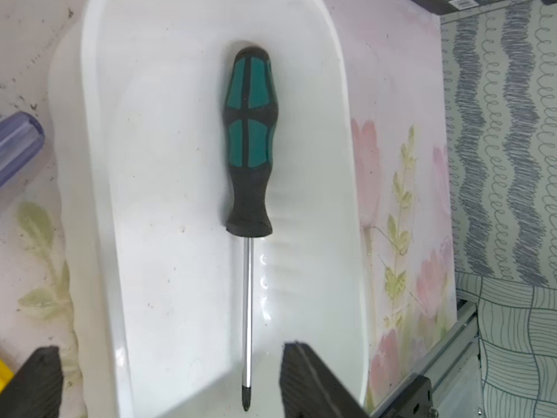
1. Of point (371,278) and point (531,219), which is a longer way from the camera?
point (531,219)
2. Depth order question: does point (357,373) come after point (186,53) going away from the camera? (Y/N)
Y
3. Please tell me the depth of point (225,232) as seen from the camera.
24.7 cm
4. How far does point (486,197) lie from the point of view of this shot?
66.6 cm
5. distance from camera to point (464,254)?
69.8 cm
